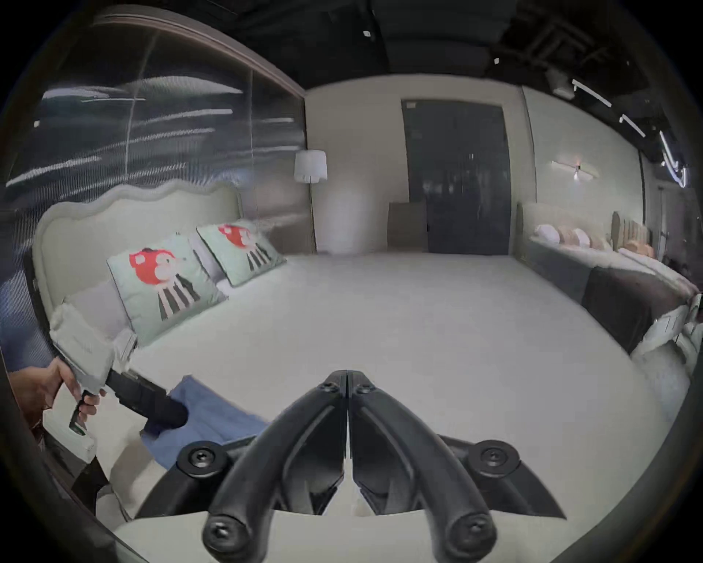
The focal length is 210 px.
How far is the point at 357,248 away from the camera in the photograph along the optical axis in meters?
2.883

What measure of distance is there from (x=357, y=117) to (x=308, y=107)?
0.782 m

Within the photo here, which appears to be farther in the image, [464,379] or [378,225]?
[378,225]

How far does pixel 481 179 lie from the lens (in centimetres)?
217.9

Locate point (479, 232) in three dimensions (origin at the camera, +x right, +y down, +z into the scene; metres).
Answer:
(1.736, -0.688, 2.443)

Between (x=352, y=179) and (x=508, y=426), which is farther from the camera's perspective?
(x=352, y=179)

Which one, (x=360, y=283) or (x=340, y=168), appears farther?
(x=340, y=168)

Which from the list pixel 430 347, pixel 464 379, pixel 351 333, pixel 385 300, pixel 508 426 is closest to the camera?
pixel 508 426

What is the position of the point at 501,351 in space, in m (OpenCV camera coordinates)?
(0.341, 0.156, 0.377)

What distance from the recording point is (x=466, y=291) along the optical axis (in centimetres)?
68.9

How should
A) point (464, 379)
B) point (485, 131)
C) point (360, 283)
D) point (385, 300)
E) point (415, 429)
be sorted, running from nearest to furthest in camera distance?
point (415, 429)
point (464, 379)
point (385, 300)
point (360, 283)
point (485, 131)

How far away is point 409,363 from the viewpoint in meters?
0.396

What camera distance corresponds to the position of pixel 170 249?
2.106 feet

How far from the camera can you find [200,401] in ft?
0.965

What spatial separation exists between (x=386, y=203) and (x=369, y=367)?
2.557 meters

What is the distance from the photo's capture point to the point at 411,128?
2.161 metres

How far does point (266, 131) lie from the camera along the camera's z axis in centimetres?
173.3

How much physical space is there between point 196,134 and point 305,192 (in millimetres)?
1743

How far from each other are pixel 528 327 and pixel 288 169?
266.4 centimetres

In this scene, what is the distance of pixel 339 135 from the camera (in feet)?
7.879

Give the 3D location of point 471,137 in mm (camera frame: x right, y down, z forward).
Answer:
(1568, -1908, 1998)

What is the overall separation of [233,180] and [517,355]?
6.613ft

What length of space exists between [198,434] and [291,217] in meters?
2.443
